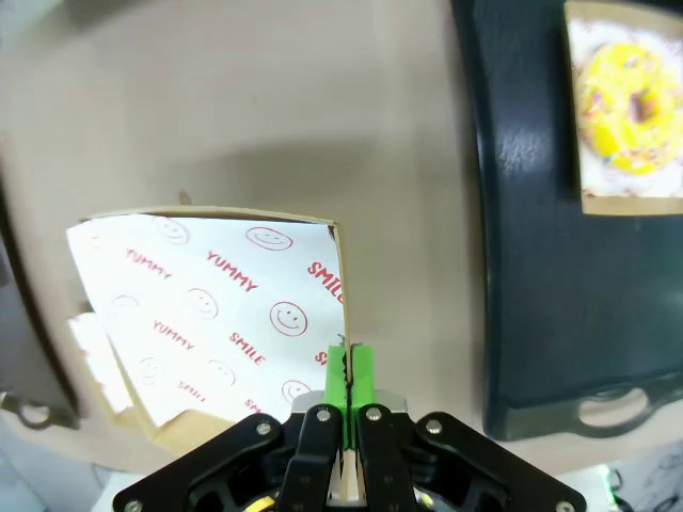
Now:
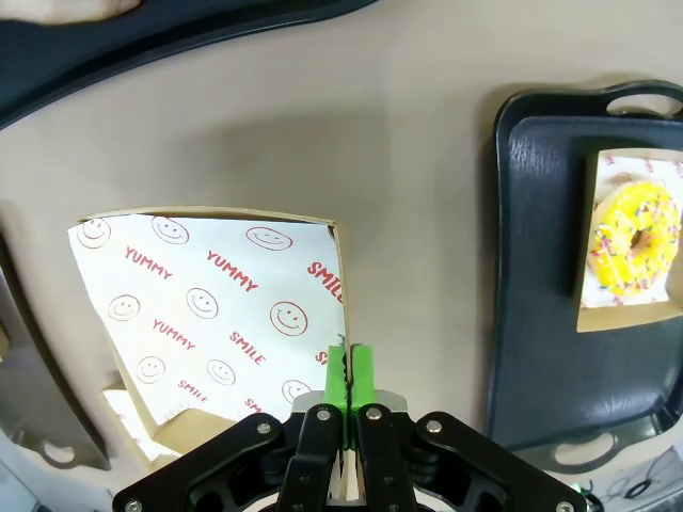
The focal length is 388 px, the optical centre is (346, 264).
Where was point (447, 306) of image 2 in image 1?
[428, 195]
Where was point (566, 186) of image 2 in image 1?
[545, 56]
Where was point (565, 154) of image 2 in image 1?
[538, 24]
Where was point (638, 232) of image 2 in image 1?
[634, 96]
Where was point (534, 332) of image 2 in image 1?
[535, 231]
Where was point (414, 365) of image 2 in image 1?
[396, 275]
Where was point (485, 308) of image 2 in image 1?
[472, 199]
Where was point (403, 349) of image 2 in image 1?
[381, 252]
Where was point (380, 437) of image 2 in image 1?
on the gripper
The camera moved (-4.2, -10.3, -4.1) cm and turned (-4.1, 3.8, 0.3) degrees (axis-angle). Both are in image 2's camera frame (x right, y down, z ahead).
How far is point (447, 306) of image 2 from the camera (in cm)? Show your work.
In image 1: (428, 195)
Lens distortion: small
Corrected for the turn = (428, 195) rotated by (4.1, -3.8, -0.3) degrees = (402, 167)
Disparity in y = 167 - 306 = -139 px
Pixels from centre = 167 - 264 = -97 px
Depth = (focal length · move down - pixels from centre · move ahead) / disparity = (388 · (-10.3) - (-97) · (-4.1)) / (-139) = (-3996.4 - 397.7) / (-139) = -4394.1 / (-139) = 31.6 cm
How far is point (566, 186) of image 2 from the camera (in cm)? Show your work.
In image 1: (545, 56)
Lens distortion: too large to triangulate
Depth by eye ≈ 25.8 cm
